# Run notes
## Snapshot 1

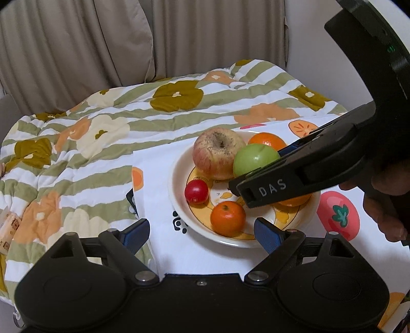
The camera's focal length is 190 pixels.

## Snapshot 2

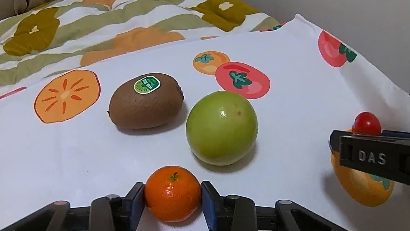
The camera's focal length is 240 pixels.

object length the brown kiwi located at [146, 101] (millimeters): 65
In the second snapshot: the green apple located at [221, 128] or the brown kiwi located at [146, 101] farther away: brown kiwi
